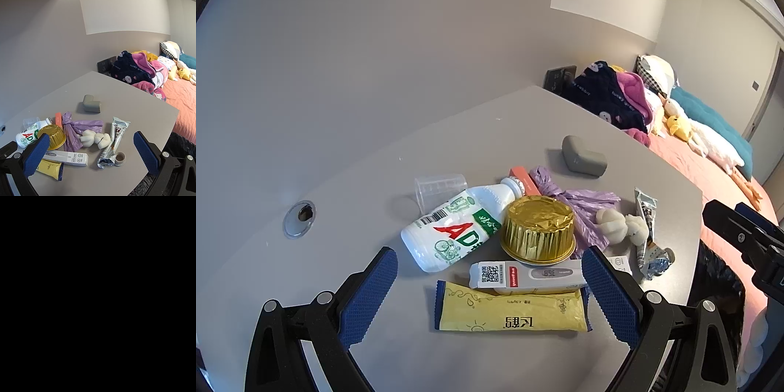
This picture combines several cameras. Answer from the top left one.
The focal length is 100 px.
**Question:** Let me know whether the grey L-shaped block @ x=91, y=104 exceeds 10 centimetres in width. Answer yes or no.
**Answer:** No

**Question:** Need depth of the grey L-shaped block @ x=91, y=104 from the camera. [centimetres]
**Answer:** That's 32.0 centimetres.

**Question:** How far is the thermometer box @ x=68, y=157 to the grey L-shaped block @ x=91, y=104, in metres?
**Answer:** That's roughly 0.177 metres.

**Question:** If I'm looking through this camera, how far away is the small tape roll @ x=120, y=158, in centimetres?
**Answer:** Depth: 19.6 centimetres.

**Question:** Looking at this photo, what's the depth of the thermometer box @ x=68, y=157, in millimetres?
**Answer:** 205 millimetres.

